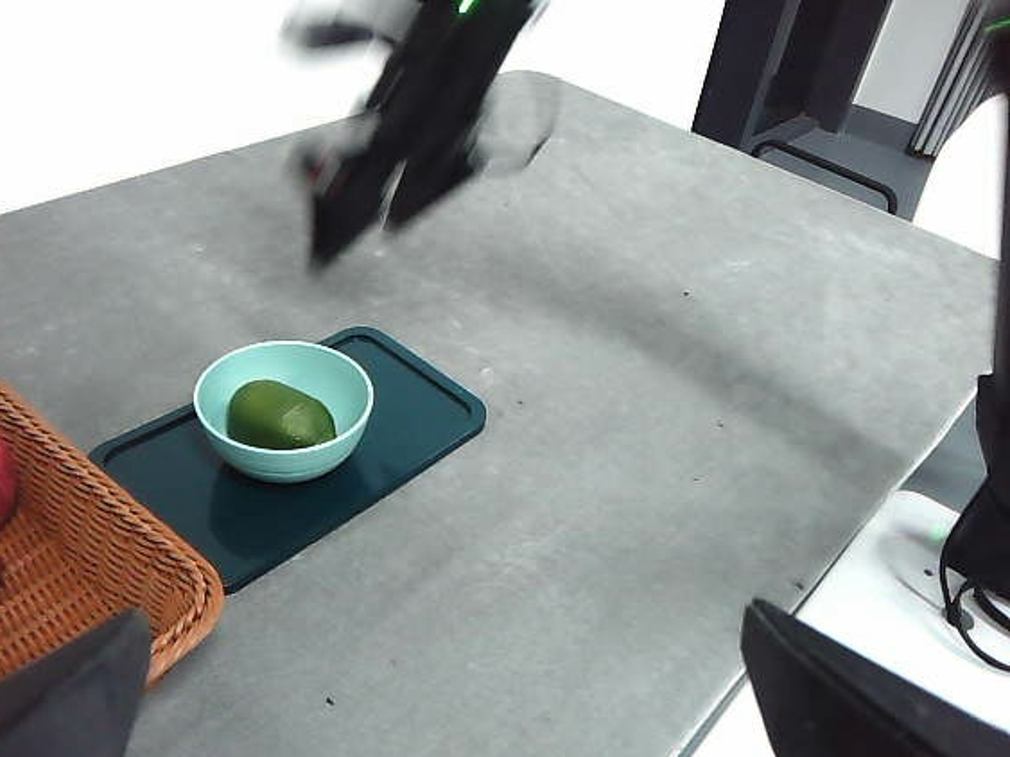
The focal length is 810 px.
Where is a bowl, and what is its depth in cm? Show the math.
Location: (314, 368)
Opposite edges: (196, 411), (370, 411)
Size in pixels = 370 − 196 = 174 px
Real size ≈ 12.0 cm
Depth = focal length × real size ÷ size in pixels = 810 × 12.0 ÷ 174 = 55.9 cm
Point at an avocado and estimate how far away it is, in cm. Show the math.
Location: (275, 413)
Opposite edges: (228, 415), (330, 415)
Size in pixels = 330 − 228 = 102 px
Real size ≈ 7.2 cm
Depth = focal length × real size ÷ size in pixels = 810 × 7.2 ÷ 102 = 57.2 cm
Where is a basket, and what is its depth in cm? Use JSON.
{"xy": [87, 556], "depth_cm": 49.4}
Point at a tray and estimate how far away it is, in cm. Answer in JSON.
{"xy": [246, 524], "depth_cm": 55.0}
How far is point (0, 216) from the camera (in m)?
0.82
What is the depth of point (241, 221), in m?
0.86
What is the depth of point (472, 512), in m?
0.58
